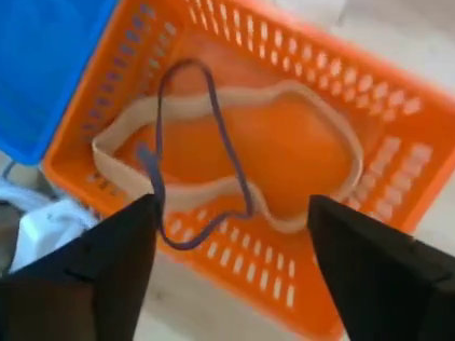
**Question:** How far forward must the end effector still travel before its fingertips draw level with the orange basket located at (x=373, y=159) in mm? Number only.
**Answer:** 73

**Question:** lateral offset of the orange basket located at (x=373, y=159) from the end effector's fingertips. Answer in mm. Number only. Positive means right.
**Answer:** 79

